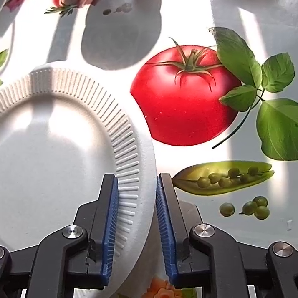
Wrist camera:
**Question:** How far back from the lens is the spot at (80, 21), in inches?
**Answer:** About 7.6 inches.

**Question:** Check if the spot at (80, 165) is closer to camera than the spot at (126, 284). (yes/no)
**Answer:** No.

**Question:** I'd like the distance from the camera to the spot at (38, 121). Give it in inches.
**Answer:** About 6.7 inches.

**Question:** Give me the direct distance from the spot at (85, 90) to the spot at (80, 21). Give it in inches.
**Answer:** About 3.3 inches.

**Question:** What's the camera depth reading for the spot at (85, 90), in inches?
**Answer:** About 6.0 inches.

